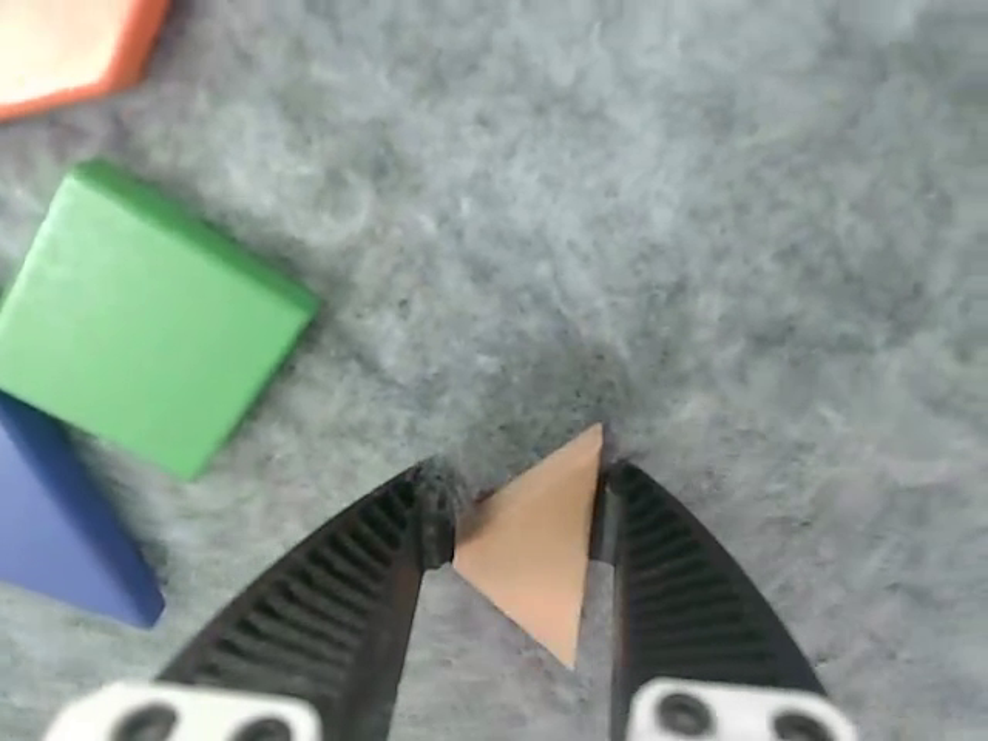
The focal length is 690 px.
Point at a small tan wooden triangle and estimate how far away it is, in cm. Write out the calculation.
Position in the image: (522, 556)
Edge pixels: (469, 531), (587, 546)
Apparent size = √((587 - 469)² + (546 - 531)²) = 119 px
True size ≈ 2.1 cm
Depth = focal length × true size / apparent size = 690 × 2.1 / 119 = 12.2 cm
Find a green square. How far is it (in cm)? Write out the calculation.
Position in the image: (145, 331)
Edge pixels: (86, 429), (203, 222)
Apparent size = √((203 - 86)² + (429 - 222)²) = 238 px
True size ≈ 3.7 cm
Depth = focal length × true size / apparent size = 690 × 3.7 / 238 = 10.7 cm
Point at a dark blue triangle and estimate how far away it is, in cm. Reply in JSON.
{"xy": [67, 548], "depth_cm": 11.8}
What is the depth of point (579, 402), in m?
0.116
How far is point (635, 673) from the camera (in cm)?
8.1
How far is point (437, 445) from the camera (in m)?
0.119
